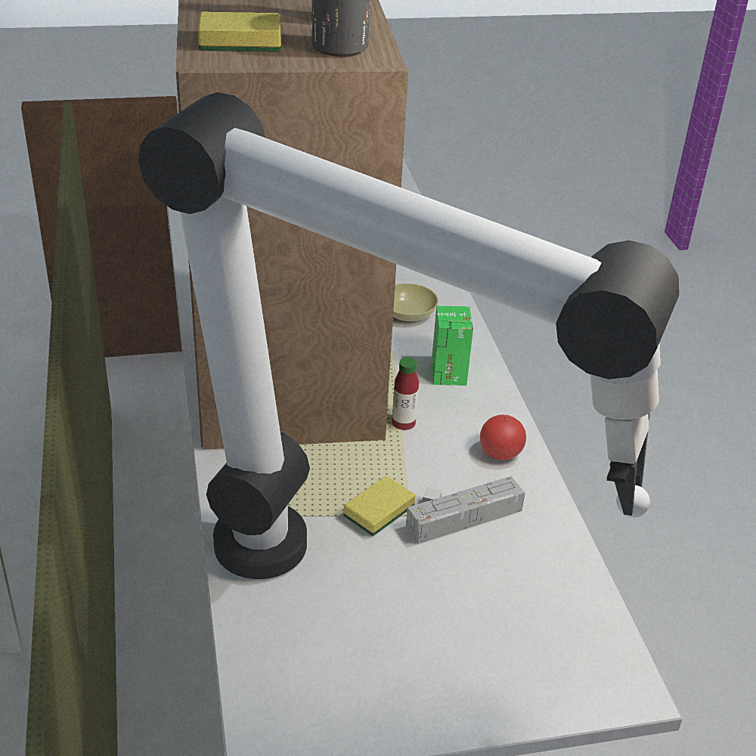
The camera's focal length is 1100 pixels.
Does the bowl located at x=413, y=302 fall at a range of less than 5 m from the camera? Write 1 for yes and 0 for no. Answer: 1
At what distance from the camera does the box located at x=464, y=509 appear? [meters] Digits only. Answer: 1.71
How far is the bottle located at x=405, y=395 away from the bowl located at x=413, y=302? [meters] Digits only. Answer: 0.41
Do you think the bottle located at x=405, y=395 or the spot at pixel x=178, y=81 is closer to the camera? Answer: spot at pixel x=178, y=81
